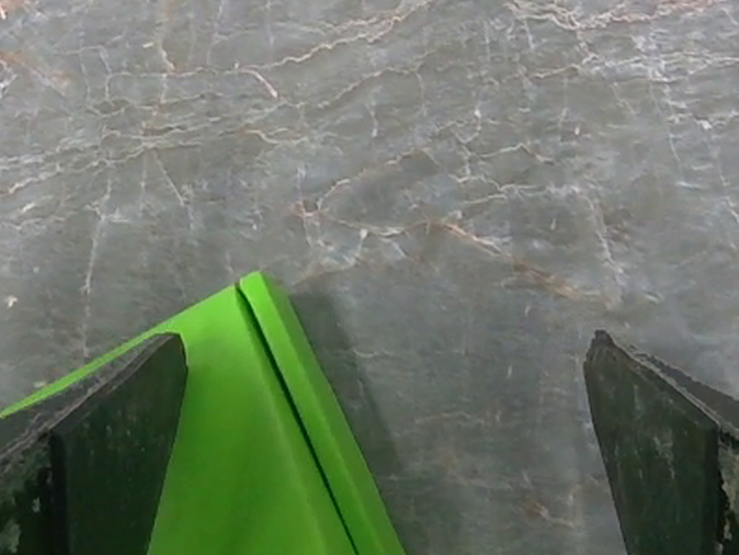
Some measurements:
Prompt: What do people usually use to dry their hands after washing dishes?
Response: A kitchen towel.

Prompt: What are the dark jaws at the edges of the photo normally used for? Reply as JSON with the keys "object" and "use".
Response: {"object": "gripper jaws", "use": "grasping and holding objects"}

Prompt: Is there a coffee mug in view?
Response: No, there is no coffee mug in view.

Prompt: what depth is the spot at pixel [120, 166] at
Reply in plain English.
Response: I'd estimate 21 cm.

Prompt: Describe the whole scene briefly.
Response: Two dark gripper jaws reach in from the lower left and lower right over a grey, stone-like surface with pale and brownish veins. A bright green object with straight edges and a dark seam lies at the lower left, partly behind the left jaw.

